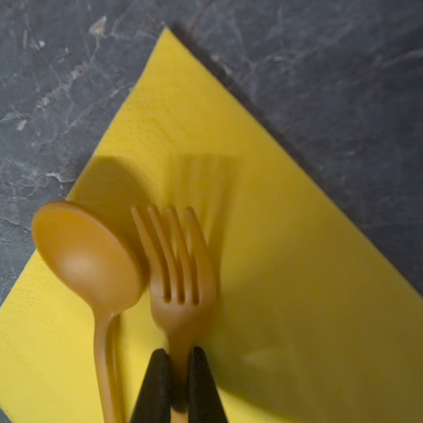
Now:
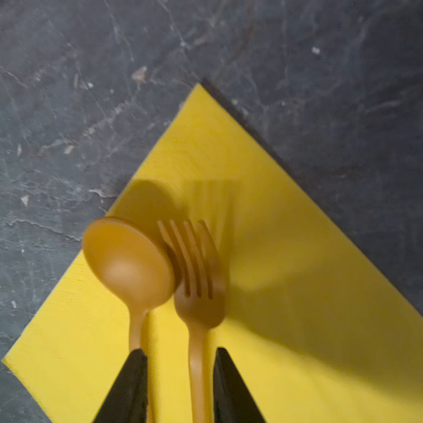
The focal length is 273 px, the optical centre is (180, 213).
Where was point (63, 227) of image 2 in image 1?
[20, 218]
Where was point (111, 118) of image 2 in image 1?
[67, 84]
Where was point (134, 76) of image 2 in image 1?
[92, 30]
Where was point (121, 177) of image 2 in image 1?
[81, 158]
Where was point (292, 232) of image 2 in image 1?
[285, 225]
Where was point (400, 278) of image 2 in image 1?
[421, 283]
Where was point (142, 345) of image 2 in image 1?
[109, 353]
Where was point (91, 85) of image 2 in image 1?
[42, 43]
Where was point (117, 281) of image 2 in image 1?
[78, 279]
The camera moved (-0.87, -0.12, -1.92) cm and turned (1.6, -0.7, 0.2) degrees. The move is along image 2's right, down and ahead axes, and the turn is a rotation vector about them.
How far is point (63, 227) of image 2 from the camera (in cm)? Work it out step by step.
Same point in image 1: (20, 218)
Lens distortion: small
With the camera's turn undone = (20, 218) rotated by (-1.6, 0.7, -0.2) degrees = (24, 226)
Parallax in x = 24 - 63 = -39 px
Pixels from centre = 24 - 180 = -156 px
Depth = (focal length * move right - pixels from centre * move ahead) / parallax = (273 * (-0.87) - (-156) * (-1.92)) / (-39) = (-237.51 - 299.52) / (-39) = -537.03 / (-39) = 13.8 cm
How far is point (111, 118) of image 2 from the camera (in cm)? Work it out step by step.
Same point in image 1: (67, 84)
Lens distortion: small, but non-square pixels can throw off triangulation
Depth by eye ≈ 11.3 cm
